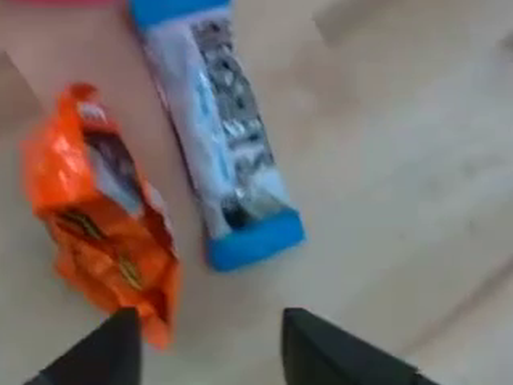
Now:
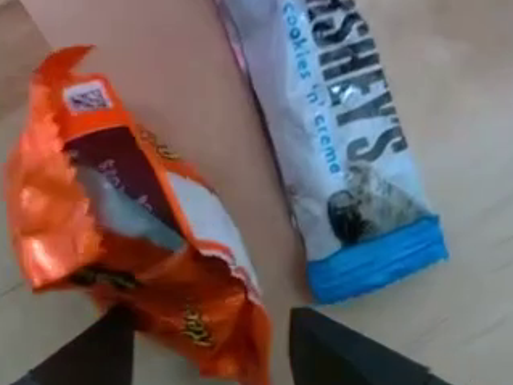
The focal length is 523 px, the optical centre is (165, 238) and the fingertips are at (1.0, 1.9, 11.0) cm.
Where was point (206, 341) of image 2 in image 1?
[139, 285]
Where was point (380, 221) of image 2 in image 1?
[257, 213]
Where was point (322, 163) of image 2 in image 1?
[218, 174]
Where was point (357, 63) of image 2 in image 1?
[242, 108]
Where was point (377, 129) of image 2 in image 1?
[255, 153]
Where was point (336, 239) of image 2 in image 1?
[228, 225]
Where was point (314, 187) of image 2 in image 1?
[213, 191]
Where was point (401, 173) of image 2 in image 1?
[271, 182]
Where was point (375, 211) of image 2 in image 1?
[253, 207]
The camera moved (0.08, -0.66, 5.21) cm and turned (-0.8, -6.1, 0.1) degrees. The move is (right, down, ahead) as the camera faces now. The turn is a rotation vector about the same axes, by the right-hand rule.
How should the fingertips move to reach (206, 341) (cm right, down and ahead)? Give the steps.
Match in image 1: (139, 285)
Lens distortion: small
Without the rotation = (139, 285) rotated by (0.8, 6.1, -0.1) degrees = (195, 278)
Disparity in y = 278 - 341 = -63 px
Pixels from centre = 278 - 238 = 40 px
Depth = (focal length · move down - pixels from centre · move ahead) / disparity = (523 · (-0.66) - 40 · 5.21) / (-63) = (-345.18 - 208.4) / (-63) = -553.58 / (-63) = 8.8 cm
Right of the camera = (x - centre x) · depth / focal length = (206 - 165) · 8.8 / 523 = 0.7 cm
Down from the camera = (y - centre y) · depth / focal length = (341 - 238) · 8.8 / 523 = 1.7 cm
Offset = (right, down, depth) - fingertips = (0.7, 1.7, 8.8) - (1.0, 1.9, 11.0) = (-0.3, -0.2, -2.2) cm
Between the fingers? yes
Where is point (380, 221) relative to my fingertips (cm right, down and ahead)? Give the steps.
Match in image 1: (257, 213)
Lens distortion: small
Without the rotation = (257, 213) rotated by (0.8, 6.1, -0.1) degrees = (316, 205)
Disparity in x = 316 - 380 = -64 px
Pixels from centre = 316 - 165 = 151 px
Depth = (focal length · move right - pixels from centre · move ahead) / disparity = (523 · 0.08 - 151 · 5.21) / (-64) = (41.84 - 786.71) / (-64) = -744.87 / (-64) = 11.6 cm
Right of the camera = (x - centre x) · depth / focal length = (380 - 165) · 11.6 / 523 = 4.8 cm
Down from the camera = (y - centre y) · depth / focal length = (221 - 238) · 11.6 / 523 = -0.4 cm
Offset = (right, down, depth) - fingertips = (4.8, -0.4, 11.6) - (1.0, 1.9, 11.0) = (3.8, -2.3, 0.6) cm
Between the fingers? no
